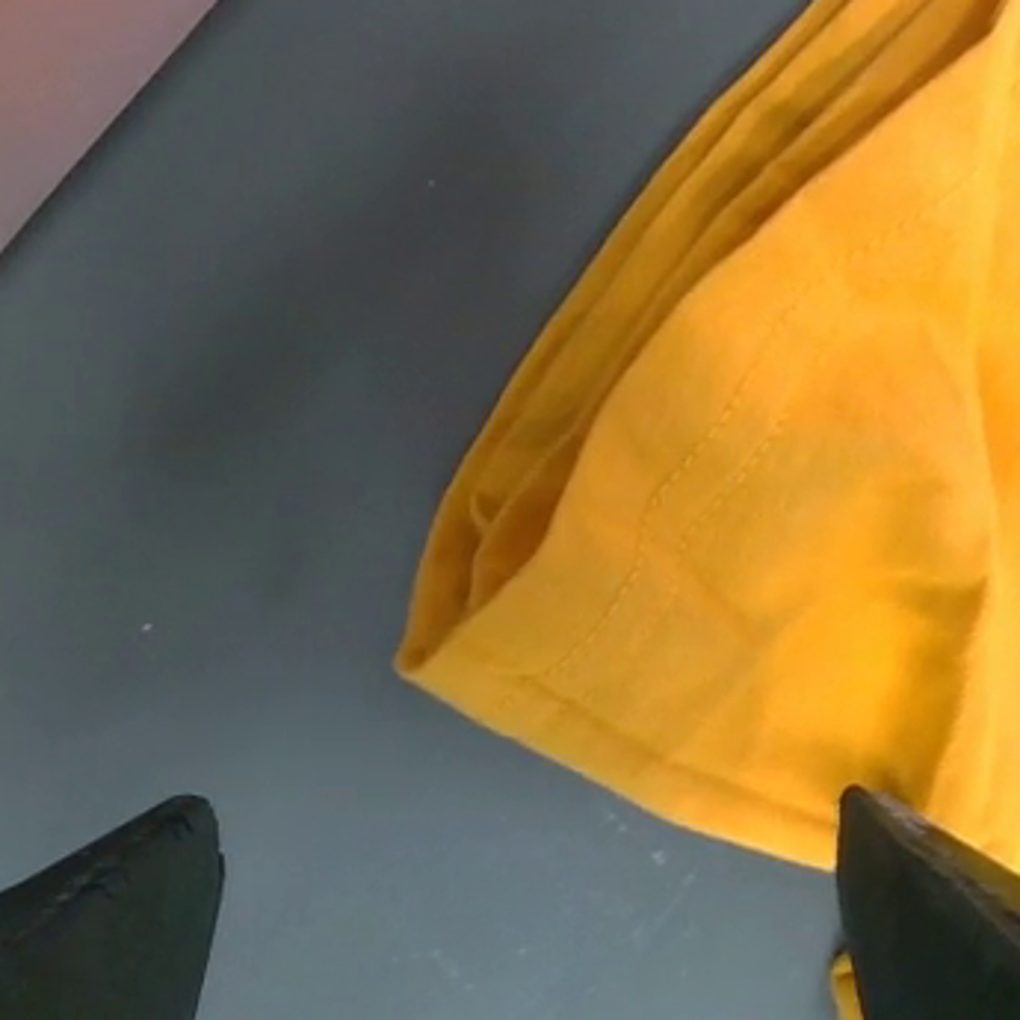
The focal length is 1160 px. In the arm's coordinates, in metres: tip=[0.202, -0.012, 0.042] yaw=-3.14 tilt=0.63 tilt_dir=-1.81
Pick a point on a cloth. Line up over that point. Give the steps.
Cloth: pixel (968, 450)
Going straight down, the gripper lands at: (490, 746)
Error right in the picture ≈ 0.065 m
Error up in the picture ≈ 0.045 m
Picture right, in the arm's axes = (cos(yaw), sin(yaw)) = (cos(-3.14), sin(-3.14)) = (-1.000, -0.002)
Picture up, in the arm's axes = (-sin(yaw), cos(yaw)) = (0.002, -1.000)
Move = error right × picture right + error up × picture up = 0.065 × (-1.000, -0.002) + 0.045 × (0.002, -1.000) = (-0.065, -0.045) m
Goal = tip + move = (0.202, -0.012) + (-0.065, -0.045) = (0.137, -0.057) m
Length of the move = √((-0.065)² + (-0.045)²) = 0.079 m
Already lined up (within 0.02 m)? 0.079 ≥ 0.02, so no
